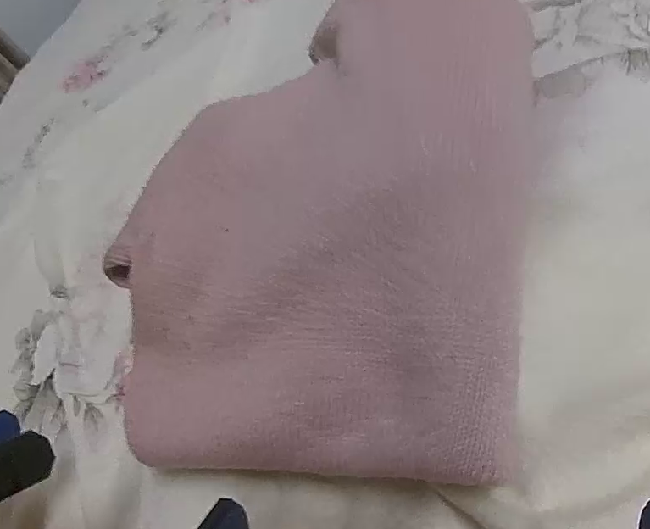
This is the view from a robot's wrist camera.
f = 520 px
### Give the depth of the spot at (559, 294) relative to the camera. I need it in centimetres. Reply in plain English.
Maybe 22.3 cm.

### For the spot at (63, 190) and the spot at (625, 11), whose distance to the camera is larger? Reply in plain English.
The spot at (63, 190) lies farther out.

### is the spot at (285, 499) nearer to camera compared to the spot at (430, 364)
No.

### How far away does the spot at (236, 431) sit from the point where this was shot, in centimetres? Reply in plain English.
Maybe 24.2 cm.

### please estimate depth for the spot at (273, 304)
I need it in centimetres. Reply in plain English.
I'd say 24.5 cm.

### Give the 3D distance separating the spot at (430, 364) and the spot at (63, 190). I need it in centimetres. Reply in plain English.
About 53.1 cm.

